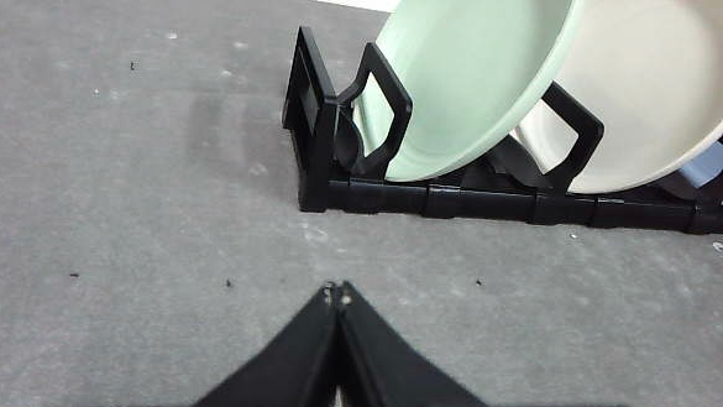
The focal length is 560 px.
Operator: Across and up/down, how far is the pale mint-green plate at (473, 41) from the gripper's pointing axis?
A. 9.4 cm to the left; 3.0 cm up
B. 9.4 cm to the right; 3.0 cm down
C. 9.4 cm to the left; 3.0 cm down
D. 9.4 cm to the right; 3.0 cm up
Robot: D.
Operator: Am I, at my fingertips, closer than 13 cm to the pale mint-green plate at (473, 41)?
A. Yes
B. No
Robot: B.
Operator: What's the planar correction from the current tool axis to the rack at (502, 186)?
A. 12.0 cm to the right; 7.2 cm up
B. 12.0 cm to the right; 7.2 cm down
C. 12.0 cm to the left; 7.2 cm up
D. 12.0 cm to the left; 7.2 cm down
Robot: B.
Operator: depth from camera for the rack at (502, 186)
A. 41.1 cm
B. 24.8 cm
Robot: A.
